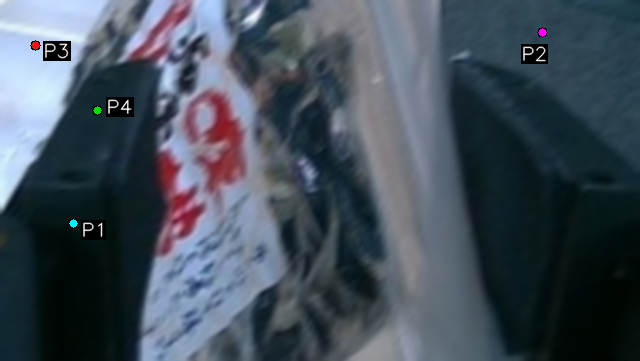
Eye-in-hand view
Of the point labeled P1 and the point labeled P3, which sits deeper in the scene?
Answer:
the point labeled P3
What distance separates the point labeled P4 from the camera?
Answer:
9.0 cm
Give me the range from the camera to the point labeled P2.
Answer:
123.3 cm
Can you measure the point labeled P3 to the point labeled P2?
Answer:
108.2 cm
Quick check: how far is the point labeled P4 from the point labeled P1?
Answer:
2.0 cm
